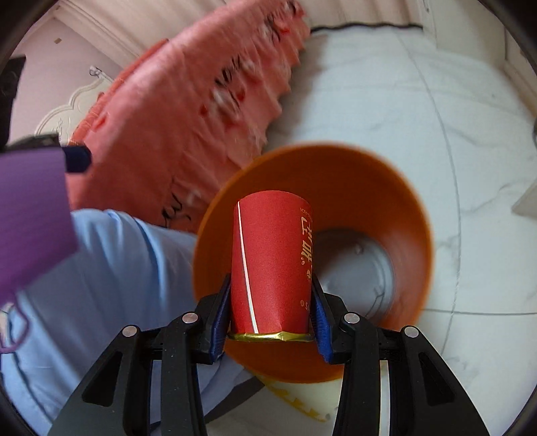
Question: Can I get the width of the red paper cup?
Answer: 43 mm

